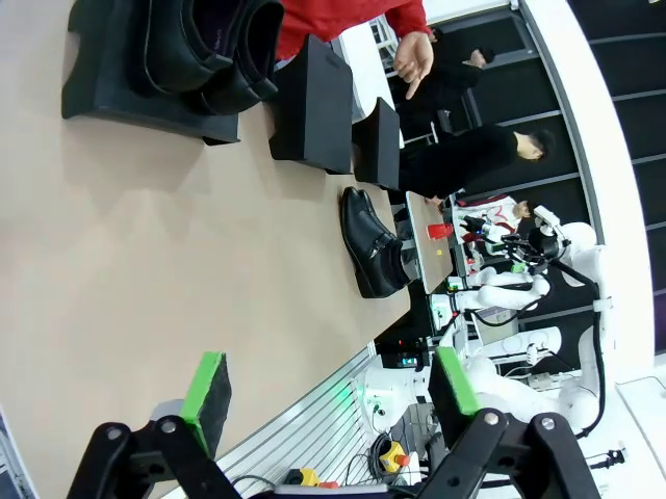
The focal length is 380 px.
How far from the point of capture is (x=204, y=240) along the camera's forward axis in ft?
1.58

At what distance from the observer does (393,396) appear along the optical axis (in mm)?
1030

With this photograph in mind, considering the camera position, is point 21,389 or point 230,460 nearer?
point 21,389

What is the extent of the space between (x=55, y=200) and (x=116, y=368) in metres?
0.17

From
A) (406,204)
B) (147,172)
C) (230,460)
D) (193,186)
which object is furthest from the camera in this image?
(406,204)

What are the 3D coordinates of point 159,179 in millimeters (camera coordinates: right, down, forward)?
(-201, -96, 424)

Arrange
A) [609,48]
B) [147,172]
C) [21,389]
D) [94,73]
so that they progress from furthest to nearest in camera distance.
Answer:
1. [609,48]
2. [147,172]
3. [94,73]
4. [21,389]

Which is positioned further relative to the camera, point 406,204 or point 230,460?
point 406,204

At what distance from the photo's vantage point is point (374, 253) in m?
0.84

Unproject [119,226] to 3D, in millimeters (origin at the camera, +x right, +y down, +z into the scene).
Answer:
(-215, -33, 355)

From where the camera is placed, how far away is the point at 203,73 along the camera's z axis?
301mm

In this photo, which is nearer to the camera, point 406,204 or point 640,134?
point 406,204

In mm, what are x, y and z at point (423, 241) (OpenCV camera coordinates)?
(565, -92, 2118)

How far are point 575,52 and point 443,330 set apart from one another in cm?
429.3

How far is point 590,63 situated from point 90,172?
5467 mm

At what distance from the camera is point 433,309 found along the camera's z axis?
205.8 cm

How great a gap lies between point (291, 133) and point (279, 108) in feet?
0.20

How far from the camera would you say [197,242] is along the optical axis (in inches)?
18.41

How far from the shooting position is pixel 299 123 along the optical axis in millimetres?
614

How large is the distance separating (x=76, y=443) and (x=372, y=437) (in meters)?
0.98

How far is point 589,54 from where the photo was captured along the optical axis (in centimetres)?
353.0

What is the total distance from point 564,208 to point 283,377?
4906mm

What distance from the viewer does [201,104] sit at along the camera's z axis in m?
0.39
